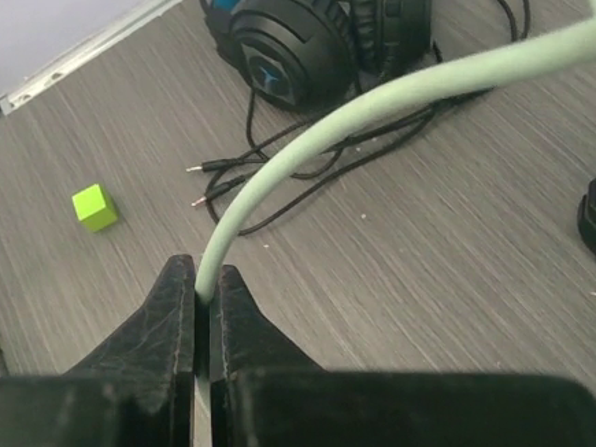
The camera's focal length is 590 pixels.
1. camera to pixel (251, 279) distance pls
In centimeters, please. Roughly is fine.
Looks like 43 centimeters.
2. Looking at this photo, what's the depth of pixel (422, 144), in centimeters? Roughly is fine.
Depth: 45 centimeters.
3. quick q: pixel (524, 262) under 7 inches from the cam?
no
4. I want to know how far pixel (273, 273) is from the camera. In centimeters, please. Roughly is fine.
Estimated at 43 centimeters.
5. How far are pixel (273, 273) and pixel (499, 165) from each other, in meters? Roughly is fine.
Estimated: 0.18 meters.
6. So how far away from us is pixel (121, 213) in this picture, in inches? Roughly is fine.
Maybe 19 inches.
